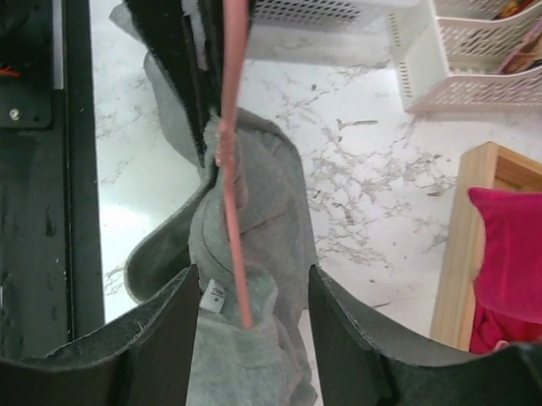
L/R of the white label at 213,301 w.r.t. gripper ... left
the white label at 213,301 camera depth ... 22 cm
